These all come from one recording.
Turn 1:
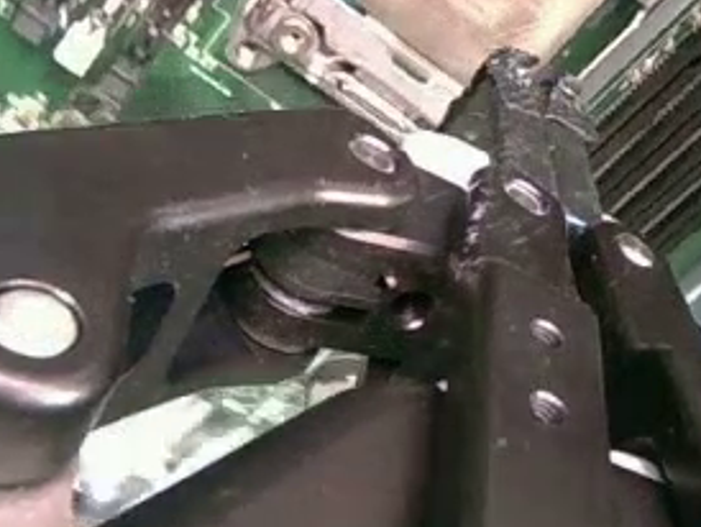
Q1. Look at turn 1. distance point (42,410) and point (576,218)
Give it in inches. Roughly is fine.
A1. Close to 3 inches.

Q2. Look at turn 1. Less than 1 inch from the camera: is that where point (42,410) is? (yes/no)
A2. No

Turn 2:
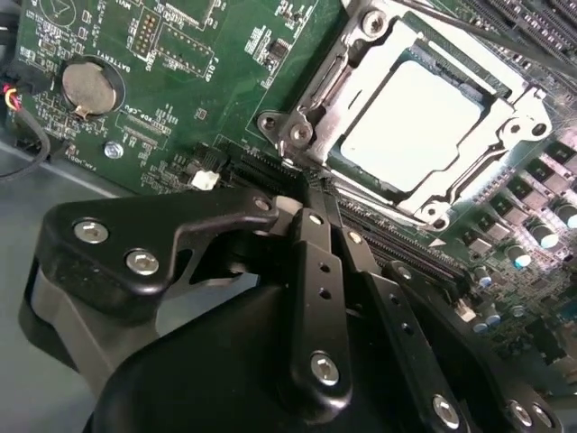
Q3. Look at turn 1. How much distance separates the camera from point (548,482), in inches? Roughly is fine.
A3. Looks like 3 inches.

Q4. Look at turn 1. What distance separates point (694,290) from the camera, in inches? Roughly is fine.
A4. Close to 10 inches.

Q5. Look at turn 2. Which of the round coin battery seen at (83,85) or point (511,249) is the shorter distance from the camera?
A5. The round coin battery seen at (83,85) is the nearer one.

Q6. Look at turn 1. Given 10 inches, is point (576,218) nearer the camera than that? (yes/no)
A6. Yes

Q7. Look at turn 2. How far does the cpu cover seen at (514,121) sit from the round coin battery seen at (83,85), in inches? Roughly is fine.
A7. Around 6 inches.

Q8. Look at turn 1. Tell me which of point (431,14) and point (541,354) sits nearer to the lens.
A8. Point (541,354).

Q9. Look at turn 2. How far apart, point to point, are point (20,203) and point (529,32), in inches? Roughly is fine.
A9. My estimate is 8 inches.

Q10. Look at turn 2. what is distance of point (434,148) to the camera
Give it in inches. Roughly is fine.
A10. It's 6 inches away.

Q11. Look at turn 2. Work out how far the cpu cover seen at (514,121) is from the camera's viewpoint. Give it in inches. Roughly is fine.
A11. 5 inches, roughly.

